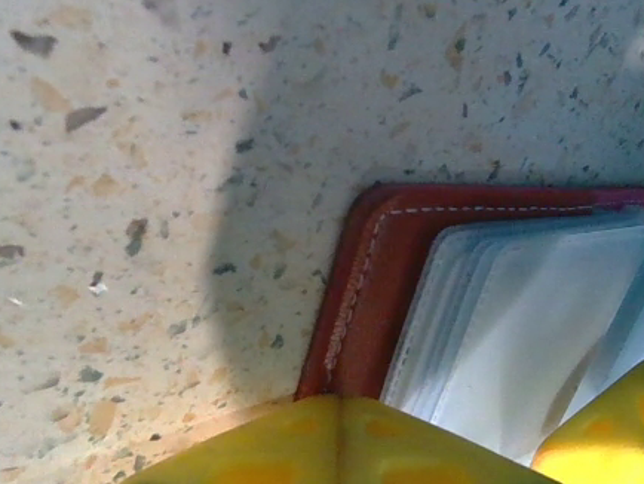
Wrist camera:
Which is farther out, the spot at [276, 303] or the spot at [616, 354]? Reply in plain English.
Looks like the spot at [616, 354].
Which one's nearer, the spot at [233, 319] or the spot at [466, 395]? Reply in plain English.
The spot at [233, 319] is the nearer one.
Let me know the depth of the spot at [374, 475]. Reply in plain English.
67mm from the camera.
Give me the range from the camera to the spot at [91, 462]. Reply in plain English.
Maybe 74mm.
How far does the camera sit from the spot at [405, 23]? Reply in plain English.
It's about 69mm away.
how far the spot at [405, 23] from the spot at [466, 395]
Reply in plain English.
About 68mm.
